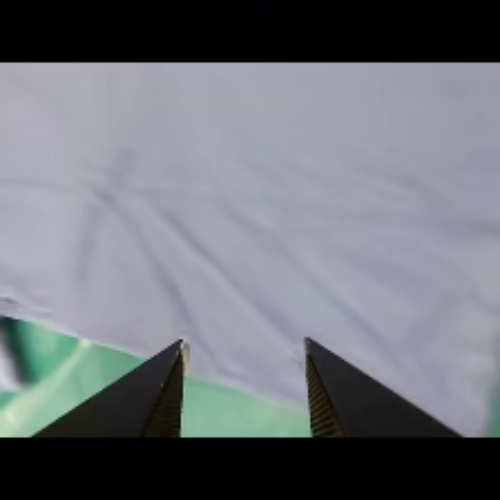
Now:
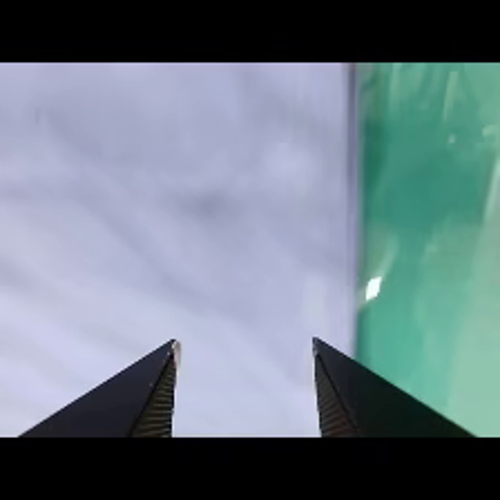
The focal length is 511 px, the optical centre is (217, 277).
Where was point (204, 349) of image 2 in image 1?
[353, 207]
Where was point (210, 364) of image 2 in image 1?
[358, 224]
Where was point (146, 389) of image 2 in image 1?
on the gripper
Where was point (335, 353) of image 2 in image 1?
on the gripper
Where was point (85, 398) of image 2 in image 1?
on the gripper
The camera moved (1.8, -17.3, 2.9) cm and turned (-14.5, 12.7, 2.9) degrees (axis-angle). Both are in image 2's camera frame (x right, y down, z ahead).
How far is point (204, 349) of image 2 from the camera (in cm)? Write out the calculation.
In image 1: (353, 207)
Lens distortion: small
With the camera's turn undone = (353, 207) rotated by (14.5, -12.7, -2.9) degrees = (234, 68)
Parallax in y = 68 - 349 = -281 px
Pixels from centre = 68 - 277 = -209 px
Depth = (focal length * move down - pixels from centre * move ahead) / parallax = (511 * (-17.3) - (-209) * 2.9) / (-281) = (-8840.3 - (-606.1)) / (-281) = -8234.2 / (-281) = 29.3 cm
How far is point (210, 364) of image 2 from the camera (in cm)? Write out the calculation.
In image 1: (358, 224)
Lens distortion: small
With the camera's turn undone = (358, 224) rotated by (14.5, -12.7, -2.9) degrees = (239, 86)
Parallax in y = 86 - 364 = -278 px
Pixels from centre = 86 - 277 = -191 px
Depth = (focal length * move down - pixels from centre * move ahead) / parallax = (511 * (-17.3) - (-191) * 2.9) / (-278) = (-8840.3 - (-553.9)) / (-278) = -8286.4 / (-278) = 29.8 cm
